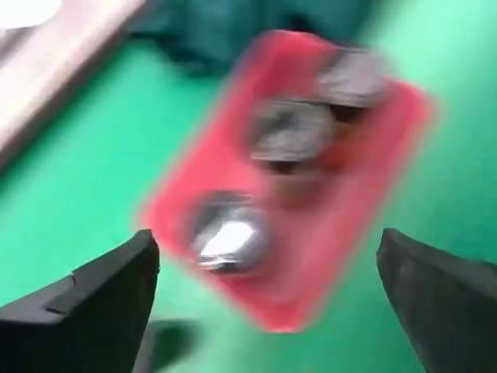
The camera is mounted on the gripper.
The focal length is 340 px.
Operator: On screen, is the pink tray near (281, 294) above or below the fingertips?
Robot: below
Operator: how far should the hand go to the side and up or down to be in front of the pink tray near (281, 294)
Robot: right: 2.4cm, down: 11.1cm
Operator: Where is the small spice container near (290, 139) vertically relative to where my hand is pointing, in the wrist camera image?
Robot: up: 1.9cm
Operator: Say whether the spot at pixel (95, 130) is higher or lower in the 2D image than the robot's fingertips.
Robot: higher
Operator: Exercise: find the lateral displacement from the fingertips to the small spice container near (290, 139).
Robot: right: 1.9cm
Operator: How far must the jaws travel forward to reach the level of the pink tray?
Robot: 12.2cm
